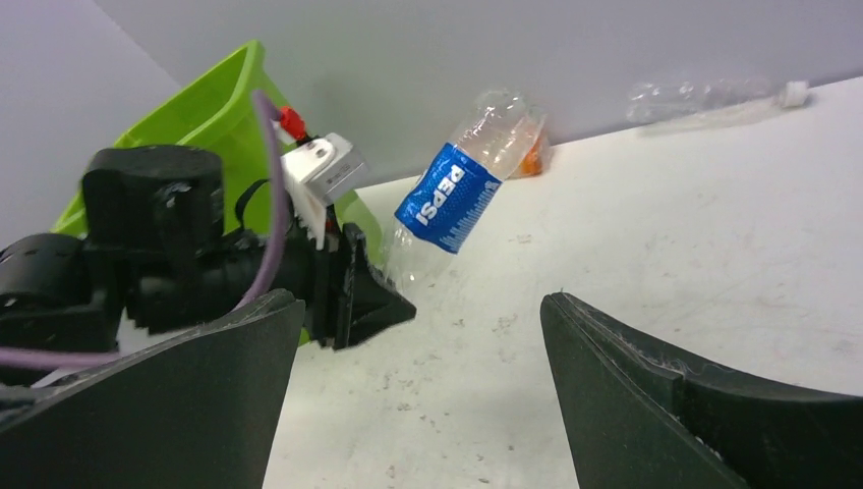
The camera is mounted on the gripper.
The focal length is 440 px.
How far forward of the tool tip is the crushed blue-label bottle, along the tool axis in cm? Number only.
16.0
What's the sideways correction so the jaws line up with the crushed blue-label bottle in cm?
right 1.4
